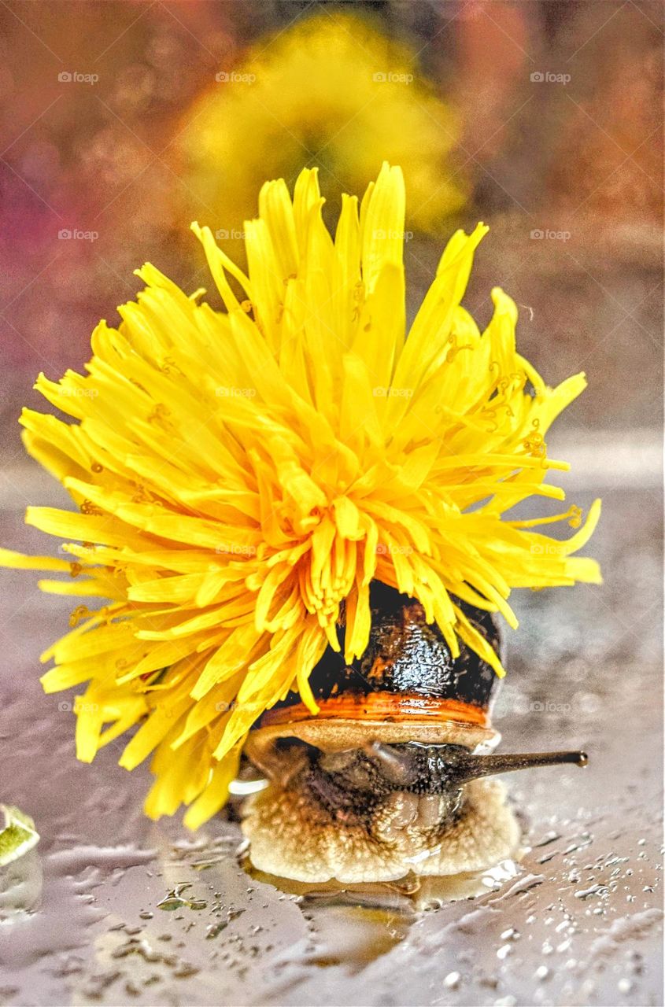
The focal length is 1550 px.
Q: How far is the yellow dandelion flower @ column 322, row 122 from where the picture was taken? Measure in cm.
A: Around 21.1 cm
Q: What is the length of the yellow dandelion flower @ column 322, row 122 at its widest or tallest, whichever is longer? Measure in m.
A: Around 0.037 m
